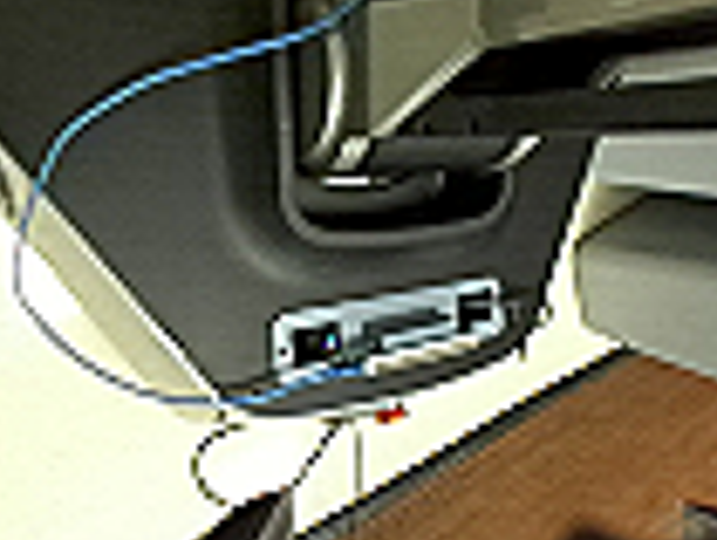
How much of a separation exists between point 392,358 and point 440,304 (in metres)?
0.09

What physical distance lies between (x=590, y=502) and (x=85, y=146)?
122.4 centimetres

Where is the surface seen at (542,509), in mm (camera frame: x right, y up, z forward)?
(359, -465, 1204)

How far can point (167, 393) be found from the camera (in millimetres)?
520

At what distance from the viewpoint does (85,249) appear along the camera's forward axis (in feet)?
1.28

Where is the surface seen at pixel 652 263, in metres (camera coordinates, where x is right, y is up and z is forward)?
(0.493, 0.012, 1.022)

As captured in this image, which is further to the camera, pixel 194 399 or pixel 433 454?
pixel 433 454

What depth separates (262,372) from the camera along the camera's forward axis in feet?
1.47

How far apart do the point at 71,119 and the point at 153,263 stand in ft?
0.33

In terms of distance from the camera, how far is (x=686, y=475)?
4.633 feet

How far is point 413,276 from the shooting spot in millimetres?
519

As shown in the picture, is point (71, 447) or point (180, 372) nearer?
point (180, 372)

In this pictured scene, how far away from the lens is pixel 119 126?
1.283 ft

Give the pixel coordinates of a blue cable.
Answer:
(58, 146)

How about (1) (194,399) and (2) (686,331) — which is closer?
(1) (194,399)

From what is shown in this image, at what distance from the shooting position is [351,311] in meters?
0.49

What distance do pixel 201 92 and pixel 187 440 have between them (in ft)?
1.75

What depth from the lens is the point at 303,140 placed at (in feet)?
1.33
